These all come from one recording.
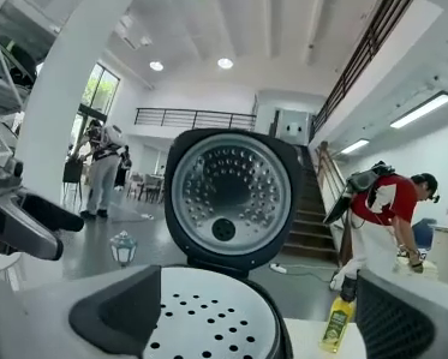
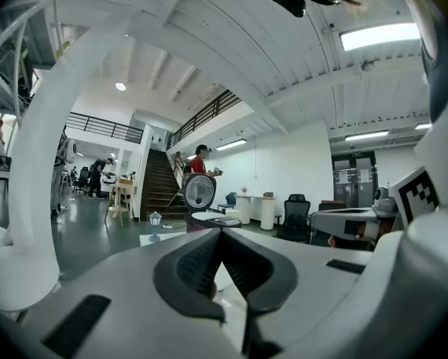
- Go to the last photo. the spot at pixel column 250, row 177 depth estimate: 3.54 meters
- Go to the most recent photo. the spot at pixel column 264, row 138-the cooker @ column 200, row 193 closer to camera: the cooker @ column 200, row 193
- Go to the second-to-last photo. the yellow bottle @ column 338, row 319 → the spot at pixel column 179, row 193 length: 0.45 meters
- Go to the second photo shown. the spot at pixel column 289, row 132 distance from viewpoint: 2.79 meters
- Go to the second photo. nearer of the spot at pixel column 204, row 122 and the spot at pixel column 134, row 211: the spot at pixel column 134, row 211
